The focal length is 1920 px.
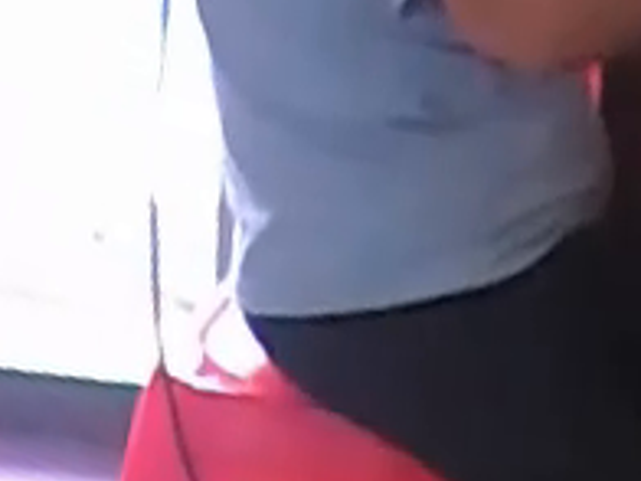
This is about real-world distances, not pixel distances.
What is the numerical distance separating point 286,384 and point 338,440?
0.06m

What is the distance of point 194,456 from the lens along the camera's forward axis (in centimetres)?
144.9

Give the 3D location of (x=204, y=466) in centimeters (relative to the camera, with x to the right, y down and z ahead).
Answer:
(-8.7, 16.9, 144.6)

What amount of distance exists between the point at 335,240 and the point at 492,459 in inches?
9.09

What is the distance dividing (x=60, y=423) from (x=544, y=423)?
1166 millimetres

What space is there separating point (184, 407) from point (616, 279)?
371mm

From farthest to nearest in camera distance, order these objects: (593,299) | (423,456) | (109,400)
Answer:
(109,400) > (423,456) > (593,299)

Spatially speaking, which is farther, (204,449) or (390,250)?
(204,449)

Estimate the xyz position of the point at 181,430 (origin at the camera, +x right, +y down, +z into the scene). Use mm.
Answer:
(-105, 144, 1469)

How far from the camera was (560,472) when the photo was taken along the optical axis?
1.40 metres

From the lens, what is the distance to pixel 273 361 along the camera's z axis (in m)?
1.37

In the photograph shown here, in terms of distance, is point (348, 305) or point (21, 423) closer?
point (348, 305)

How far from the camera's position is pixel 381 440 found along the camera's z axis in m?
1.37

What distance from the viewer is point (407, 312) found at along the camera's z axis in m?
1.30

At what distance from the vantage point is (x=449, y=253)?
127.3 centimetres

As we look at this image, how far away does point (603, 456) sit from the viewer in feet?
4.53

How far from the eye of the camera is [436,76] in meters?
1.21

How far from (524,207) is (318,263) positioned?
0.15 meters

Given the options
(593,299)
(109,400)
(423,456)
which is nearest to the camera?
(593,299)

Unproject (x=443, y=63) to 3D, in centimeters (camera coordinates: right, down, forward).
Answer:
(7.7, -11.0, 119.5)

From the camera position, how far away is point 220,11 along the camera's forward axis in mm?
1323

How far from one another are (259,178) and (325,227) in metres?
0.06

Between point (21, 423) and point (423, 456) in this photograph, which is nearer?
point (423, 456)
